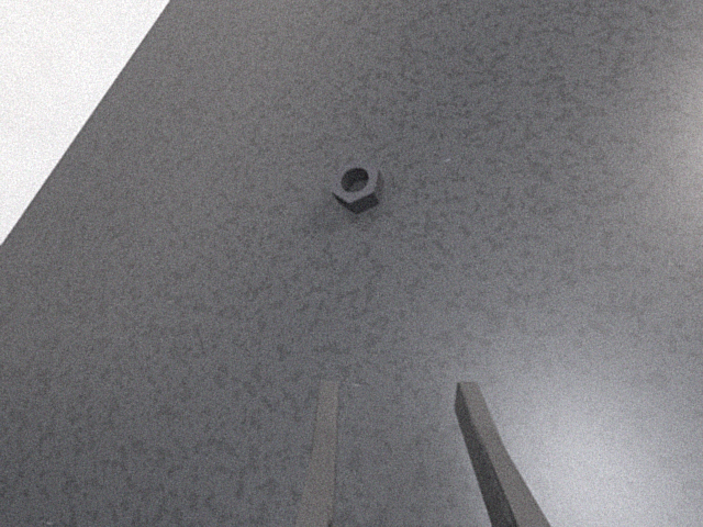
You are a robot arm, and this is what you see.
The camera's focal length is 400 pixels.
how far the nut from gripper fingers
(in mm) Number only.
265

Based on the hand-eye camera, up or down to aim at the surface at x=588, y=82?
up

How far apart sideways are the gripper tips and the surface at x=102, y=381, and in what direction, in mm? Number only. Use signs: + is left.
239

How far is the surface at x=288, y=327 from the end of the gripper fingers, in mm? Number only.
223

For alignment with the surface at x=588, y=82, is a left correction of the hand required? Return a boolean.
False

